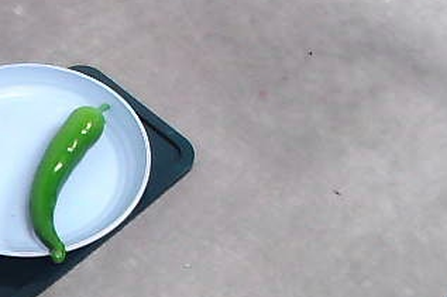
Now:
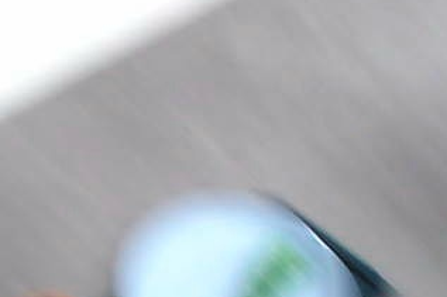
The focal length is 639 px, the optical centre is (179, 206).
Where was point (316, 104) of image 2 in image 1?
out of view
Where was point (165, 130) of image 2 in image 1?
out of view
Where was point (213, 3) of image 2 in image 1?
out of view
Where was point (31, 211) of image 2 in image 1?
out of view
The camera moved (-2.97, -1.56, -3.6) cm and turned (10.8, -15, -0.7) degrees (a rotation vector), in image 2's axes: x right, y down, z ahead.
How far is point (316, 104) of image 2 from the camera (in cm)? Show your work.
Same point in image 1: out of view, so can't triangulate
Depth by eye ≈ 80.6 cm
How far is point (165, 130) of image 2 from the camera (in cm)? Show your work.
Same point in image 1: out of view, so can't triangulate
Depth by eye ≈ 79.3 cm
